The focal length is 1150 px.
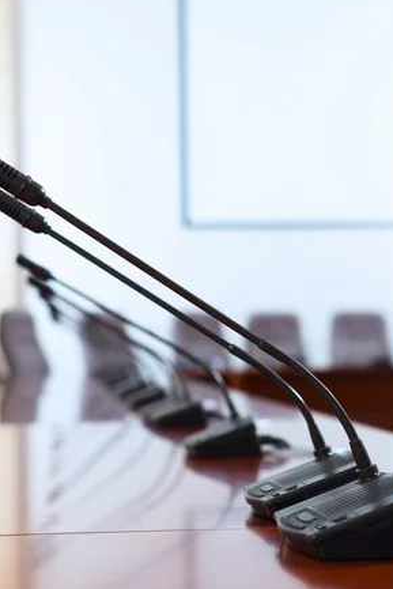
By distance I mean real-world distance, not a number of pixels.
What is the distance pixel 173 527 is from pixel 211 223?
772 cm

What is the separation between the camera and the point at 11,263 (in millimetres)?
8652

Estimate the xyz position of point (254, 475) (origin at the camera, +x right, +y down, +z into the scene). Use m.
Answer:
(0.09, 0.28, 1.81)

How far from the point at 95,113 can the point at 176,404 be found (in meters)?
6.32

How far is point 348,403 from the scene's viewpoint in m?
6.98

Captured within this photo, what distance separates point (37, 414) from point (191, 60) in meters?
5.99

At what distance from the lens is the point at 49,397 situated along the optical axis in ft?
14.1

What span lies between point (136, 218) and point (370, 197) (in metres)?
1.85

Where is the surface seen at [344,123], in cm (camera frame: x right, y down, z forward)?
(117, -135, 912)

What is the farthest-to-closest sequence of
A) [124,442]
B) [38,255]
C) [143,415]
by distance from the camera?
[38,255]
[143,415]
[124,442]

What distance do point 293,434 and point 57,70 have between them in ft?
22.6

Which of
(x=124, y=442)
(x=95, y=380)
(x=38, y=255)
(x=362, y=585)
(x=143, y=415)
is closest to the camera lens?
(x=362, y=585)

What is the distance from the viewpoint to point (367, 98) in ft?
30.0

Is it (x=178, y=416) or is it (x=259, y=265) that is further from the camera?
(x=259, y=265)

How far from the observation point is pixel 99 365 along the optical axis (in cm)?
761

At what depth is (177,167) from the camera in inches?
356

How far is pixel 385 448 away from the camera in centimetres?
223

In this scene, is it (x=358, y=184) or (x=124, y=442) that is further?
(x=358, y=184)

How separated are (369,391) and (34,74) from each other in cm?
381

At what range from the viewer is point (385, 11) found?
9095 millimetres

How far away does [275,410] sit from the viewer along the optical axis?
3.43 meters

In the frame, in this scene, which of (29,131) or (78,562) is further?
(29,131)

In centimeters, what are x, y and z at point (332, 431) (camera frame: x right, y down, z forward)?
(31, 31, 259)
